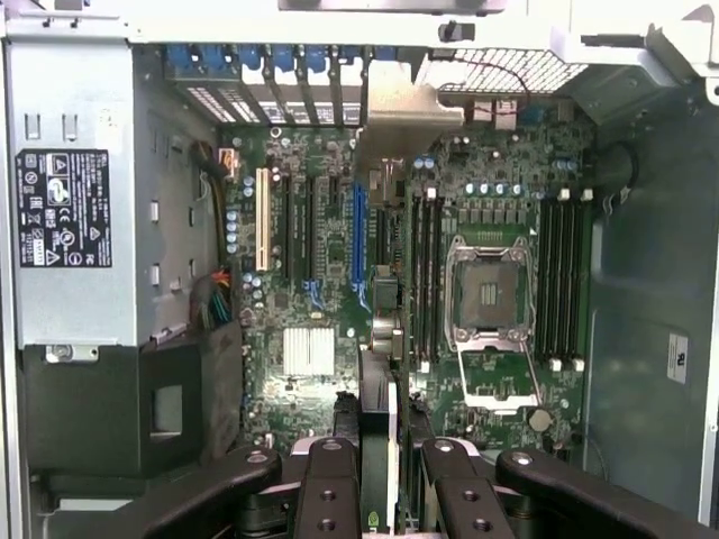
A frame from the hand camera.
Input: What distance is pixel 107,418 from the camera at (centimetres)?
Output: It's about 24.5 centimetres away.
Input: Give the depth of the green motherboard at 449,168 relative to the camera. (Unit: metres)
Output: Maybe 0.385 metres.
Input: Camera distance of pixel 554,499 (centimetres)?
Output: Roughly 9.0 centimetres.
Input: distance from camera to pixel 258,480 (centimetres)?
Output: The camera is 9.2 centimetres from pixel 258,480.
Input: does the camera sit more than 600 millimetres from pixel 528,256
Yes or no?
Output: No
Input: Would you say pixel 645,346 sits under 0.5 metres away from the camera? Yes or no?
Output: Yes
